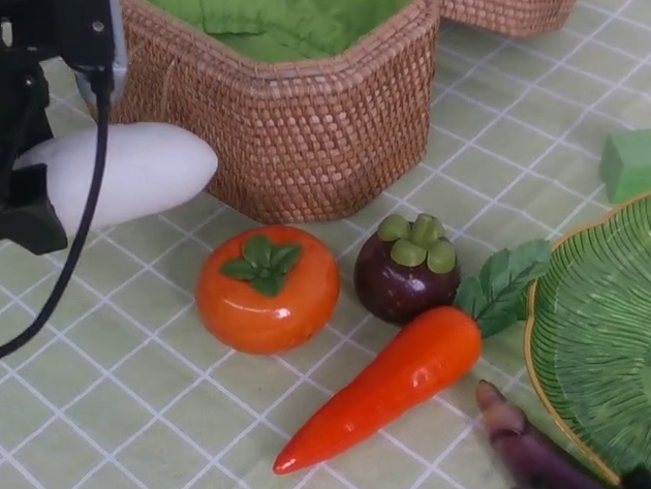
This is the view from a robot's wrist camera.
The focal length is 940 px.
Prompt: To put the carrot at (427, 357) at the image centre by sliding the object itself, should it move left or right?
Response: Left

Prompt: Is the carrot closer to the image's left edge than to its right edge?
Response: No

